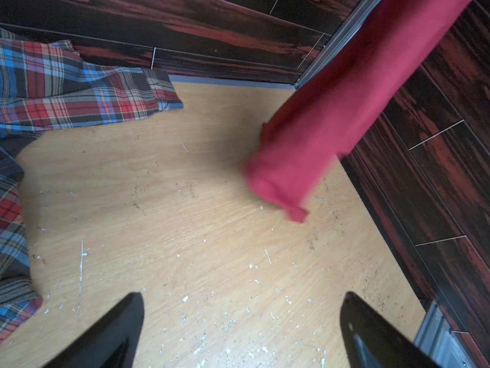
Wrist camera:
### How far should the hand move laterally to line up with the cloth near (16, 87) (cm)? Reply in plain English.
30.0 cm to the left, more or less.

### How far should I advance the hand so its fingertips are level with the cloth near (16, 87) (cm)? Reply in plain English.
25.5 cm or so.

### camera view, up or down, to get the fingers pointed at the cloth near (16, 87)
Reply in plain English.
Should be up.

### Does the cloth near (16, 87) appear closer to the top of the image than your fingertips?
Yes.

